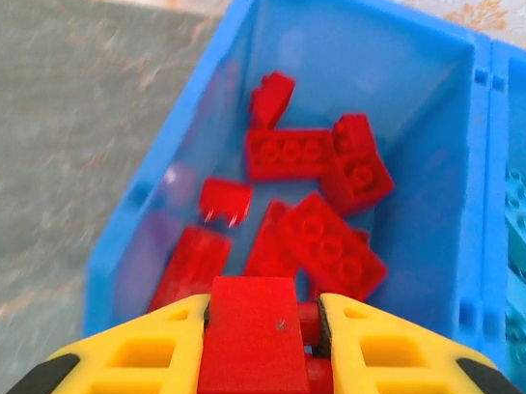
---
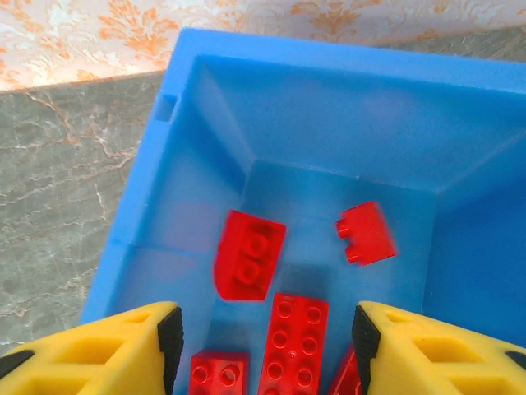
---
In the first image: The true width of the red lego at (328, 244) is 3.7 cm.
